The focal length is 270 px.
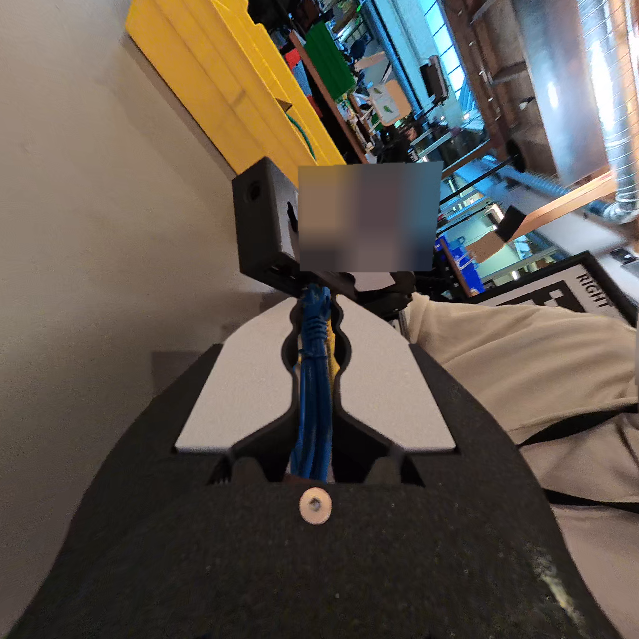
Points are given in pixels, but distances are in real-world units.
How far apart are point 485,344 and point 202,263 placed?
384 mm

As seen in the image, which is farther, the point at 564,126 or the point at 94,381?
the point at 564,126

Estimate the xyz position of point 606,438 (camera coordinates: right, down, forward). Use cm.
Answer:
(28.9, 12.0, 27.0)

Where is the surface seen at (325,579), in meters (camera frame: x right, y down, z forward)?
(0.001, 0.040, 0.041)

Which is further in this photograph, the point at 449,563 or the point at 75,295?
the point at 75,295

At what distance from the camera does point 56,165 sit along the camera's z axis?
0.607 ft

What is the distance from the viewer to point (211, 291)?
0.249 m

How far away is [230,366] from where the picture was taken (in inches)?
3.35

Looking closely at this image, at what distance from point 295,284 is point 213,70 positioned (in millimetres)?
331

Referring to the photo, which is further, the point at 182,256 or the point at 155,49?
the point at 155,49

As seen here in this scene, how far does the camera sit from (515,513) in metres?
0.051

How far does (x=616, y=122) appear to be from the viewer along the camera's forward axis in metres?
2.687

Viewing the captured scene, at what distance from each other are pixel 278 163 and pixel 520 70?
601.9 cm

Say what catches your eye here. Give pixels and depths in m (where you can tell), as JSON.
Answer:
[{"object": "yellow cord", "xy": [331, 349]}, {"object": "black switch", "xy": [262, 221], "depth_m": 0.119}, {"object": "blue cord", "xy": [314, 363]}]

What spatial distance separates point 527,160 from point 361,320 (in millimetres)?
6819

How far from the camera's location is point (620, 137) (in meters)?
2.738

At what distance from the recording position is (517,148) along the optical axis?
3.053 meters

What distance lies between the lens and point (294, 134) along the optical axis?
1.062 ft
